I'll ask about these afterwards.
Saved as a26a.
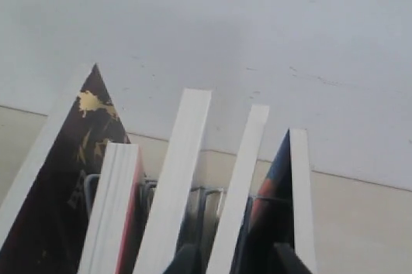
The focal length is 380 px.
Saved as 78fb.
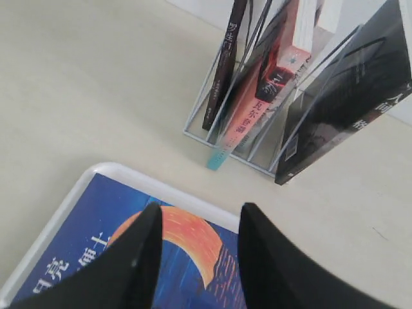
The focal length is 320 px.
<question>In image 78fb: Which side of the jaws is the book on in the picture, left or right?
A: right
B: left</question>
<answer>A: right</answer>
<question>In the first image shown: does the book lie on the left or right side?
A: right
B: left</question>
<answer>B: left</answer>
